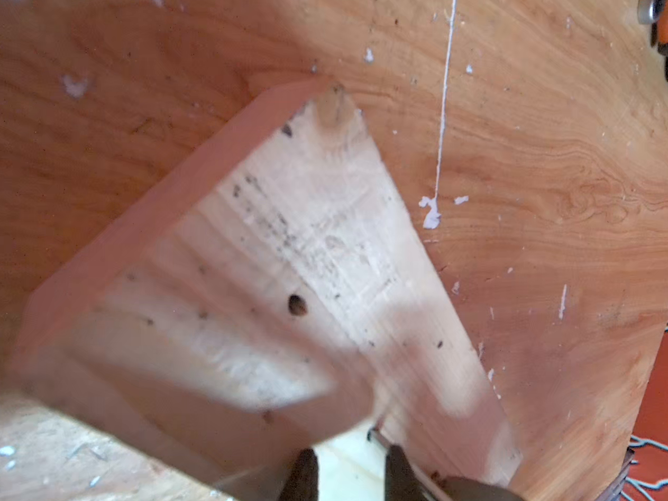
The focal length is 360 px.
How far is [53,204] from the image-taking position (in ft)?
0.28

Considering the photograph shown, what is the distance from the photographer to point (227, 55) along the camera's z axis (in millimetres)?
100

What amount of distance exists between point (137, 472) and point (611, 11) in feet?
1.05

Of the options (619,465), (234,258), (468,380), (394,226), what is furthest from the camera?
(619,465)

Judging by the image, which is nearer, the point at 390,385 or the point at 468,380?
the point at 390,385

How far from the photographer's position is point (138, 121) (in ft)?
0.30

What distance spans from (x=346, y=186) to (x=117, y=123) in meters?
0.06

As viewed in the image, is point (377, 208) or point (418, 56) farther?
point (418, 56)

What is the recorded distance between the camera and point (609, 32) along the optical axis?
215mm

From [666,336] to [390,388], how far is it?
69.8cm

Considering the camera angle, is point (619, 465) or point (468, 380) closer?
point (468, 380)

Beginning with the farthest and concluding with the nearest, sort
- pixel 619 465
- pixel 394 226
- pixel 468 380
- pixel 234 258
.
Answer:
pixel 619 465, pixel 468 380, pixel 394 226, pixel 234 258

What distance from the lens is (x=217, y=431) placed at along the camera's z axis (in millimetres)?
77

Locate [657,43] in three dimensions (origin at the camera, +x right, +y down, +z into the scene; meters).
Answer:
(0.240, -0.144, 0.259)

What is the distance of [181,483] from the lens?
118 mm

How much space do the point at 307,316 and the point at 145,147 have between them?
2.28 inches

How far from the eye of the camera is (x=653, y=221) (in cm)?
34.9

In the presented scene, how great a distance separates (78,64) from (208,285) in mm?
58

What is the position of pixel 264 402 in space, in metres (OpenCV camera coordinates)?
(-0.016, 0.033, 0.082)

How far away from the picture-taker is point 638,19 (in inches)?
9.17

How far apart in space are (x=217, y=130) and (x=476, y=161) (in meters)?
0.12

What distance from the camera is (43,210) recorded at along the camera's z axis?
8.5 centimetres

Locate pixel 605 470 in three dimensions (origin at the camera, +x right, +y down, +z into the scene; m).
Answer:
(0.384, 0.292, 0.476)
